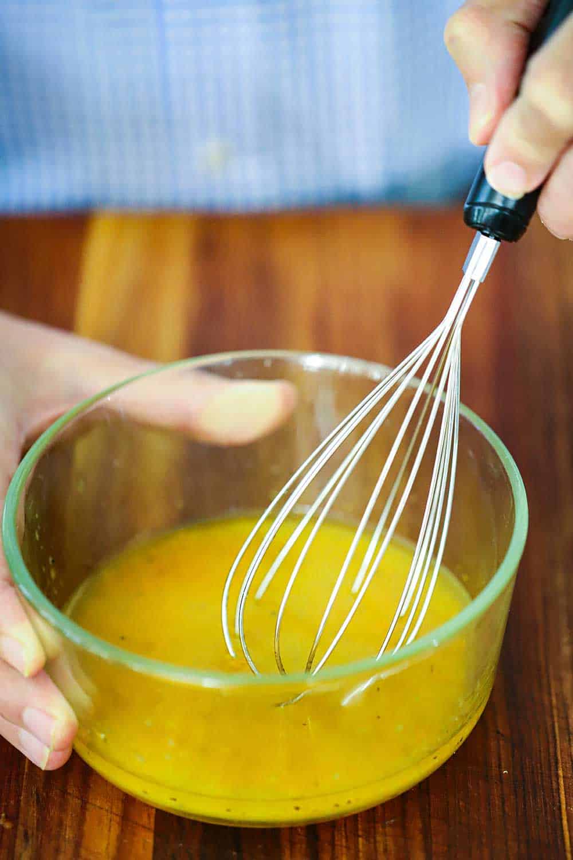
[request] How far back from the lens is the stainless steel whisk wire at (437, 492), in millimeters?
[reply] 426
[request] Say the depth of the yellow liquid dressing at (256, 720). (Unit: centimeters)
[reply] 36.2
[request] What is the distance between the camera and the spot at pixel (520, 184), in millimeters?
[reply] 365
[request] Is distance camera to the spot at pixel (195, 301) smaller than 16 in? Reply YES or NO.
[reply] NO
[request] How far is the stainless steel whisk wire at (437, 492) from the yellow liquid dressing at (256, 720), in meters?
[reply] 0.097
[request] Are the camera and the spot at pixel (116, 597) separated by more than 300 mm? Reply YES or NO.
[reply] YES
